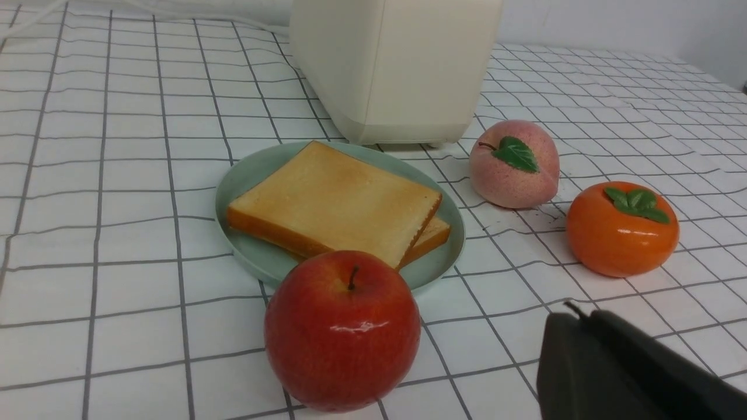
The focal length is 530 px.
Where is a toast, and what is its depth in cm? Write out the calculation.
Position in the image: (332, 200)
Endpoints: (260, 182), (431, 250)
Apparent span = √((431 − 260)² + (250 − 182)²) = 184 px
Actual span ≈ 13.4 cm
Distance from the camera = focal length × actual span ÷ apparent span = 530 × 13.4 ÷ 184 = 38.6 cm
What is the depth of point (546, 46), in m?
0.94
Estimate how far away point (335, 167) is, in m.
0.41
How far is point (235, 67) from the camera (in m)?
0.60
